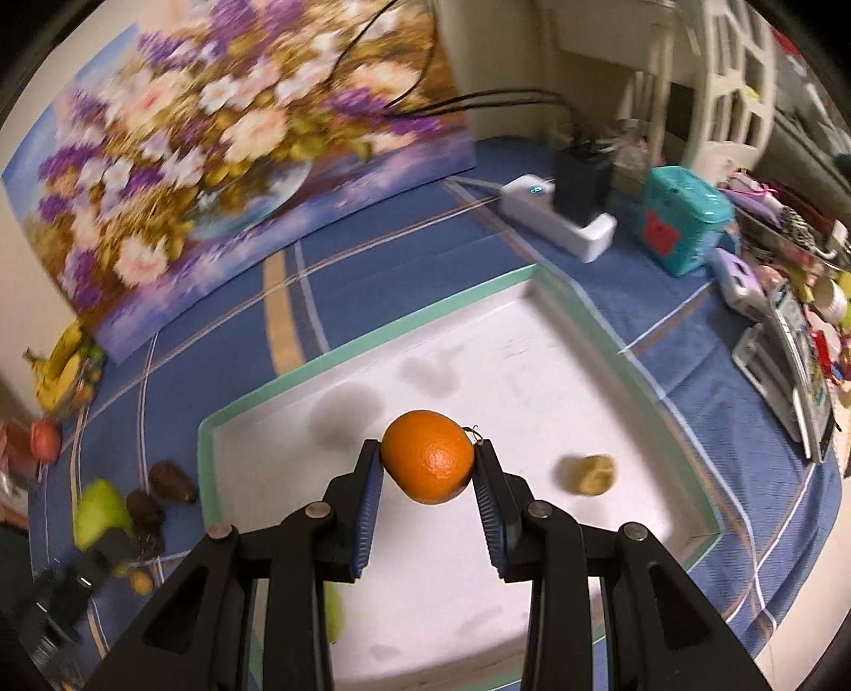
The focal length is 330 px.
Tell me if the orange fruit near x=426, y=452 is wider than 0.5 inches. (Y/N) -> Y
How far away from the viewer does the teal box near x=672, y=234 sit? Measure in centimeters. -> 21.4 centimeters from the camera.
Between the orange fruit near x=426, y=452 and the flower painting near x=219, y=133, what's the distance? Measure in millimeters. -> About 376 millimeters apart.
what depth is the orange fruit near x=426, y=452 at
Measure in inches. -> It's roughly 4.0 inches from the lens.
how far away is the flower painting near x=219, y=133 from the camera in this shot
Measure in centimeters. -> The camera is 23.0 centimeters from the flower painting near x=219, y=133.
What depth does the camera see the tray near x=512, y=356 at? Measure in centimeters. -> The depth is 22.6 centimeters.
